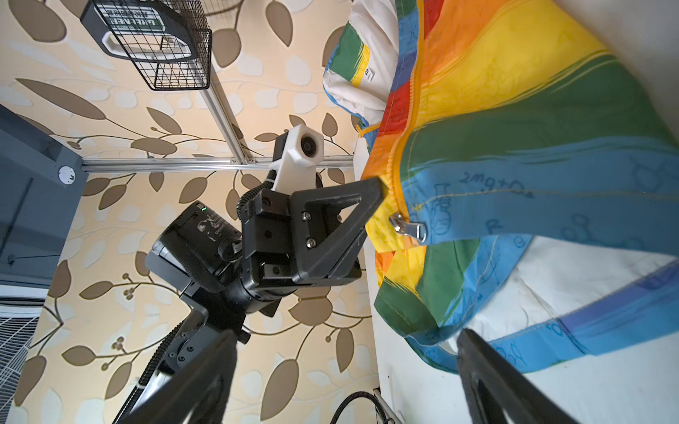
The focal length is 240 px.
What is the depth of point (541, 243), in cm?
15.7
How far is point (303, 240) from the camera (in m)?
0.191
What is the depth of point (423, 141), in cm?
15.5
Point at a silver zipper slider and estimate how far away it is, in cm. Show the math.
Pixel: (408, 228)
Opposite edges: (389, 218), (426, 235)
Size in pixels = √((426 - 389)² + (235 - 218)²) = 41 px
True size ≈ 2.7 cm
Distance = focal length × true size / size in pixels = 240 × 2.7 / 41 = 15.8 cm
